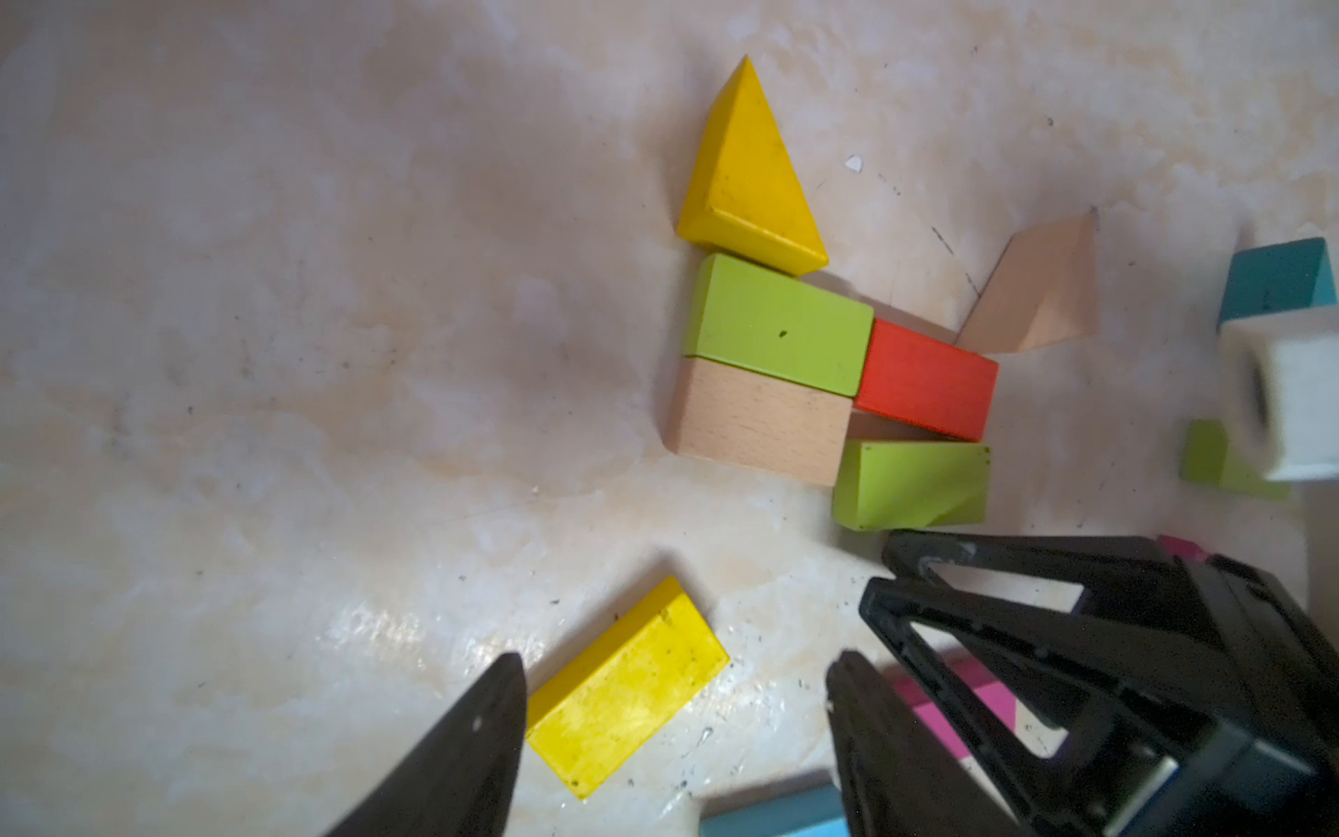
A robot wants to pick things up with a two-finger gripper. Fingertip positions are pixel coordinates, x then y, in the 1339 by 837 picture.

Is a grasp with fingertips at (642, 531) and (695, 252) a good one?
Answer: No

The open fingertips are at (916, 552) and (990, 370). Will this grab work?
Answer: No

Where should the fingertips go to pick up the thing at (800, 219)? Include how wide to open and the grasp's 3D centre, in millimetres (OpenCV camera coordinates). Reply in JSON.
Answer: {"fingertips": [[796, 520], [869, 278]], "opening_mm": 87, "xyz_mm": [57, -5, 171]}

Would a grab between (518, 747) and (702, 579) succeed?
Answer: Yes

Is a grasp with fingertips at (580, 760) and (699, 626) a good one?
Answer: No

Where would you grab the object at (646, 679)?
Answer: [[578, 614], [670, 730]]

